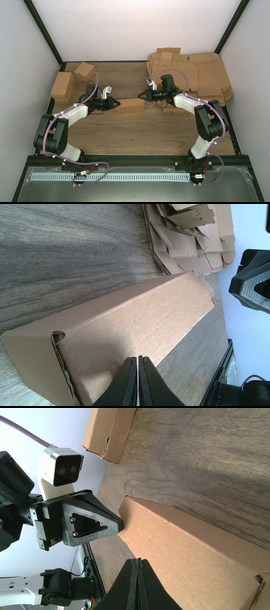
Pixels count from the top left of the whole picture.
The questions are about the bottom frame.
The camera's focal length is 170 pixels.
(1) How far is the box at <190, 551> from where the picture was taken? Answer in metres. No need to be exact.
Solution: 0.12 m
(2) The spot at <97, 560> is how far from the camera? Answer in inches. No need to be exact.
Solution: 21 in
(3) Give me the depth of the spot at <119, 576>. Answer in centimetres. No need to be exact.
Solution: 7 cm
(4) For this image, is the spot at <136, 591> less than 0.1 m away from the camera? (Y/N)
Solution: Y
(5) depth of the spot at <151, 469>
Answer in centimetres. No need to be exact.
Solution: 36 cm
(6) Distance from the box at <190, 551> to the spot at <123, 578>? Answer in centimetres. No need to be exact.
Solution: 7 cm
